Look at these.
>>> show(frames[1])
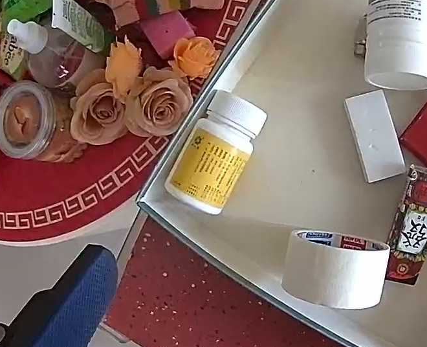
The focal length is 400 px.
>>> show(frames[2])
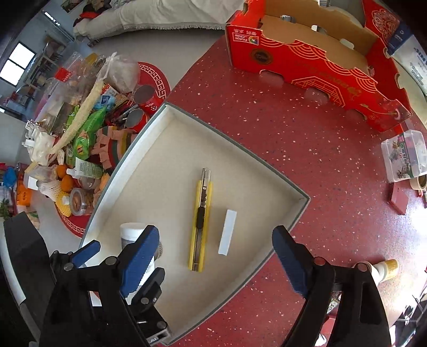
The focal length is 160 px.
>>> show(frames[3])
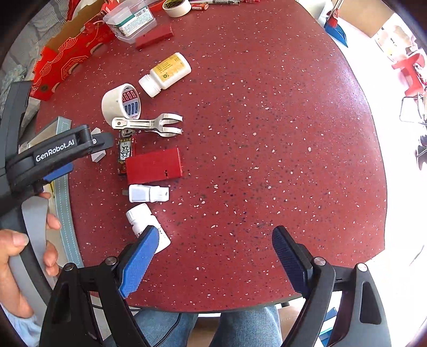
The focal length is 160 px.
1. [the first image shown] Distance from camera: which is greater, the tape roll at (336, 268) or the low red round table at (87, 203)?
The low red round table.
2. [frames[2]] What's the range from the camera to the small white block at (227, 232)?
6in.
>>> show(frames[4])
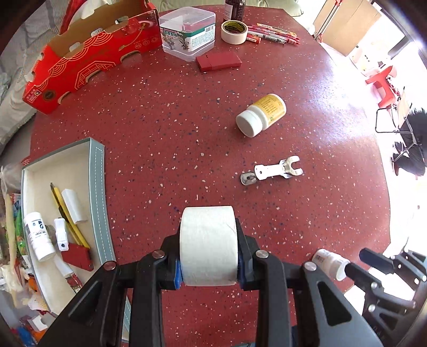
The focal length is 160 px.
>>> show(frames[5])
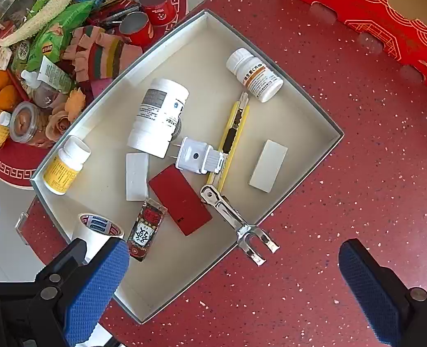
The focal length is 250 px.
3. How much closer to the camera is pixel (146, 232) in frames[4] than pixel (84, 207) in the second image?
7in.
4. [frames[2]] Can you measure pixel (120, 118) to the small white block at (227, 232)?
20in.
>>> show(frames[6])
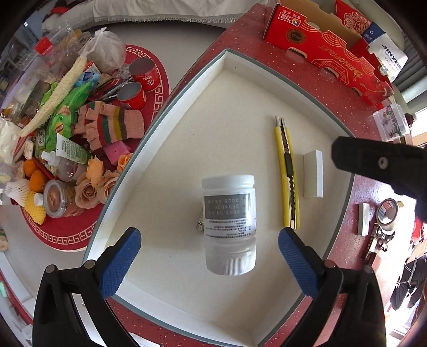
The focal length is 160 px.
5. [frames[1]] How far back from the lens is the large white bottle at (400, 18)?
7in.
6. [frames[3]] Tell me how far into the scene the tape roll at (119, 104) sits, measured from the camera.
6in.
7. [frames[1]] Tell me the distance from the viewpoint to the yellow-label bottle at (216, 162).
8in.
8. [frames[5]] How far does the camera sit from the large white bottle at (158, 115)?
9in.
